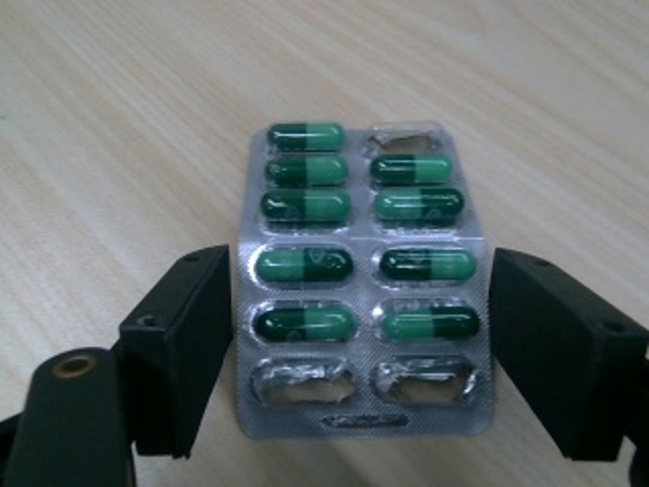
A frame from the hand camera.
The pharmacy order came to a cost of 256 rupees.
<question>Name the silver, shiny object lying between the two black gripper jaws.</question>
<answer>It is a blister pack of capsules.</answer>
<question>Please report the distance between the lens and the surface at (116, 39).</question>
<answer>5.4 inches, roughly.</answer>
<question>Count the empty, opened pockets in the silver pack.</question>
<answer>There are three empty pockets.</answer>
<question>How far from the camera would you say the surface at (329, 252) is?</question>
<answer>It's 3.8 inches away.</answer>
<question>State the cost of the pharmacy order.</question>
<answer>The pharmacy order cost 256 rupees.</answer>
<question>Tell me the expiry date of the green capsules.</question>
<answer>I can't tell the expiry date of the capsules from this photo.</answer>
